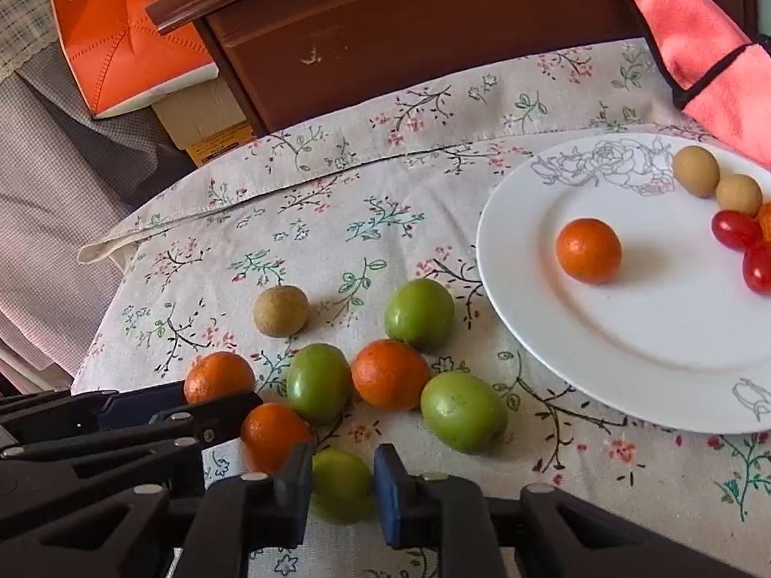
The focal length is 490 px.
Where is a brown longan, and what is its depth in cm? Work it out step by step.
Pixel: (281, 311)
Opposite edges: (252, 311), (311, 311)
Apparent size = 311 − 252 = 59 px
True size ≈ 3.0 cm
Depth = focal length × true size ÷ apparent size = 490 × 3.0 ÷ 59 = 24.9 cm
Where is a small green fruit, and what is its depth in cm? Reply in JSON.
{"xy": [341, 485], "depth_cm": 13.6}
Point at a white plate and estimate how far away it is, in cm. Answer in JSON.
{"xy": [670, 346], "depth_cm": 16.3}
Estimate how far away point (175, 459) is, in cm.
13.1
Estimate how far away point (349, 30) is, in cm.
29.7
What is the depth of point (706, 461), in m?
0.135
